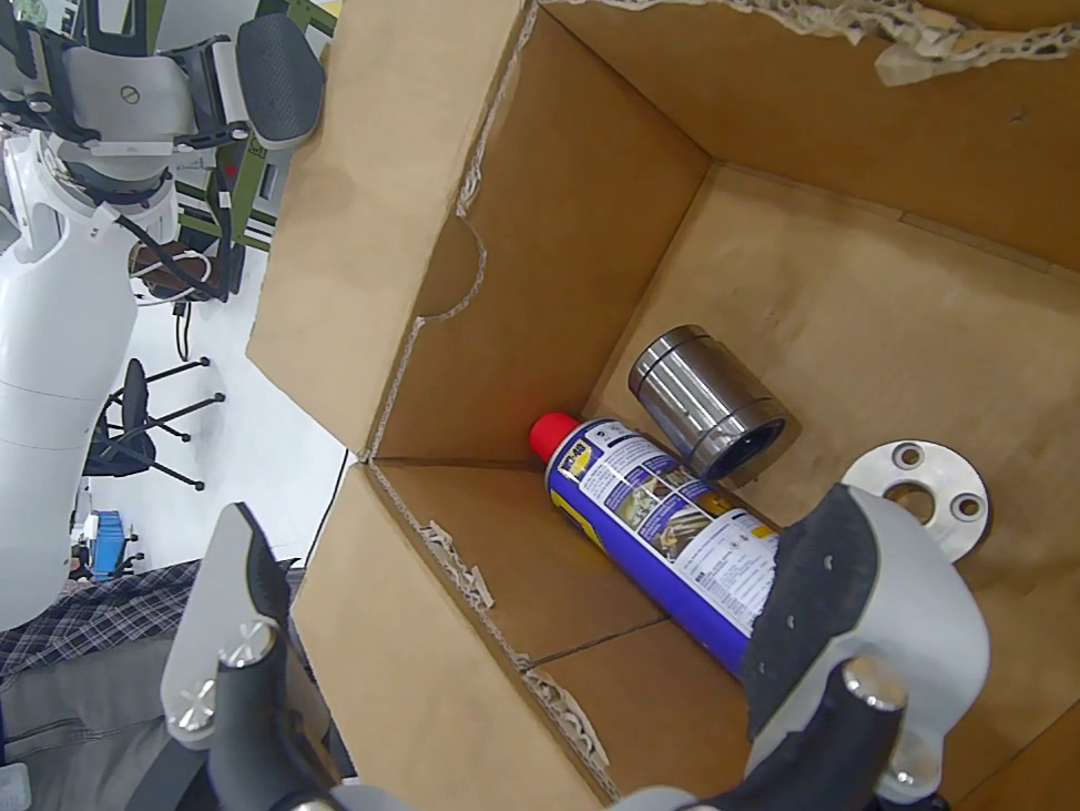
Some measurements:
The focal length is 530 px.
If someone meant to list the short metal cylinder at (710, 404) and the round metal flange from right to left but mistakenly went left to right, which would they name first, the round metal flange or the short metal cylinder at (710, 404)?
The short metal cylinder

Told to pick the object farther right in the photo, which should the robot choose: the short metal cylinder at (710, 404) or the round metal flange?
The round metal flange

